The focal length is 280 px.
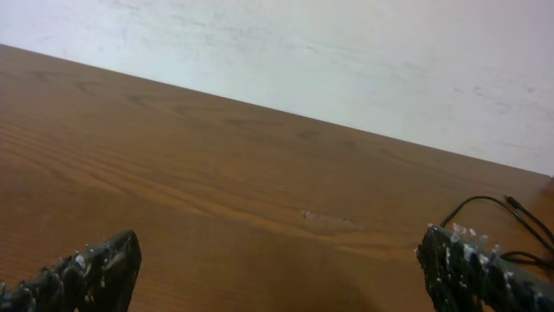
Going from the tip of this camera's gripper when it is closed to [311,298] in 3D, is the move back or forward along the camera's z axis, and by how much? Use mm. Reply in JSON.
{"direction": "forward", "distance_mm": 165}

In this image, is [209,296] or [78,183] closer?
[209,296]

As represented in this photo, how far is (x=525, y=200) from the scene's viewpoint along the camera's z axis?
19.32 inches

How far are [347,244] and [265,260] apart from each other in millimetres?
102

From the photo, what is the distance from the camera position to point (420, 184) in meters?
0.468

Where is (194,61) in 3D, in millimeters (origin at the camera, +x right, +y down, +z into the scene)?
(-168, -197, 589)

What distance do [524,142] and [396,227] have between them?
43.6 cm

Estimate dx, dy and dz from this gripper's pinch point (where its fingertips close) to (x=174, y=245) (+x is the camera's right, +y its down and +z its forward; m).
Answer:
(-0.100, 0.056, 0.185)

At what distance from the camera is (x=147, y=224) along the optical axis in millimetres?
295

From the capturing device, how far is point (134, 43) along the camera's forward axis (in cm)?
58.8

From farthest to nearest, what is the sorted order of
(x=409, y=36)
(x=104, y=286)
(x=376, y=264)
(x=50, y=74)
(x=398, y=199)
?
(x=50, y=74) → (x=409, y=36) → (x=398, y=199) → (x=376, y=264) → (x=104, y=286)

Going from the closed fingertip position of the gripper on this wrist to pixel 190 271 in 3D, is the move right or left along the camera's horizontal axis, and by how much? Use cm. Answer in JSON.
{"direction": "left", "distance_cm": 7.7}

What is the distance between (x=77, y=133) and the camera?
402 mm

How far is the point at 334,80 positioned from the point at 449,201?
0.302 meters

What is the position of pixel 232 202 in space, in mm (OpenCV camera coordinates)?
(-52, 59, 346)

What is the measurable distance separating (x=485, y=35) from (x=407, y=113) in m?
0.184

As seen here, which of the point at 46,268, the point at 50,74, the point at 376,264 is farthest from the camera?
the point at 50,74

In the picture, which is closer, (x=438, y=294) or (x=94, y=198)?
(x=438, y=294)

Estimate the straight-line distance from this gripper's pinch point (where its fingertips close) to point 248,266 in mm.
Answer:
197

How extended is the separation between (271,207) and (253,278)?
0.102m

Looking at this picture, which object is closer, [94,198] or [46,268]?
[46,268]

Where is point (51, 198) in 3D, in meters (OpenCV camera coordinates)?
(-0.240, 0.046, 0.299)

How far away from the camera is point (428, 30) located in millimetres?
503

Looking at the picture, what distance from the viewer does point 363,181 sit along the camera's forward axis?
17.40 inches

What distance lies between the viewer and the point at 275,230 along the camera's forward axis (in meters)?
0.323

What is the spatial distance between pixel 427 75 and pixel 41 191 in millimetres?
630

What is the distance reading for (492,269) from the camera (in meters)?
0.067
